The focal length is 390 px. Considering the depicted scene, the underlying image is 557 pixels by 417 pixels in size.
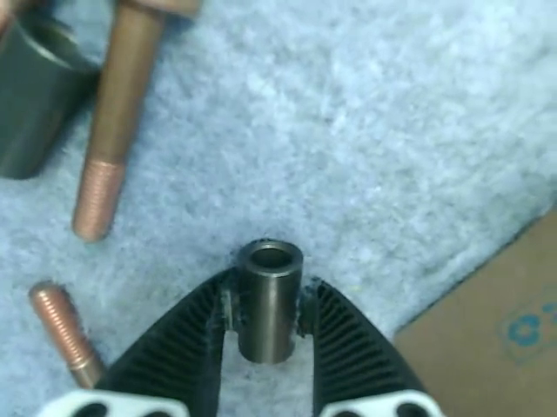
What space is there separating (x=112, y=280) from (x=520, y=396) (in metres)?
0.11

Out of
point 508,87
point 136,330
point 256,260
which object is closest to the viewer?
point 508,87

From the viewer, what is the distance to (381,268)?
0.375ft

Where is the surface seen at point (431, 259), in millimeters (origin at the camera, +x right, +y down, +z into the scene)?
(41, 14, 112)

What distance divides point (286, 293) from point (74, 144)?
0.07 m

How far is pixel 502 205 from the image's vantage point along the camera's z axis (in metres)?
0.10

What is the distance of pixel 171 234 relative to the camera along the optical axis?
11.3cm

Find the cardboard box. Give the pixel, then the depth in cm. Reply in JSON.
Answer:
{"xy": [470, 374], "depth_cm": 9.4}

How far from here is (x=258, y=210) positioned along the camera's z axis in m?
0.11

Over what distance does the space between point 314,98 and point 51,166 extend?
0.233 ft

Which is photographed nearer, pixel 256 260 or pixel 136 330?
pixel 256 260

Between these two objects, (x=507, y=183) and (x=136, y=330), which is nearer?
(x=507, y=183)

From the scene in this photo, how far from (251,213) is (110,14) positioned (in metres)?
0.06

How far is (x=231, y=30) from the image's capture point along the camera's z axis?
8.5 centimetres

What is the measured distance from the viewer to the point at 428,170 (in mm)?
98

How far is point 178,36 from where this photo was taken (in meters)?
0.09

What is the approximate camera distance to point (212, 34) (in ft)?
0.28

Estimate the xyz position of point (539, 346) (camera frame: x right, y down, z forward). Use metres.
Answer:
(0.053, 0.029, 0.084)
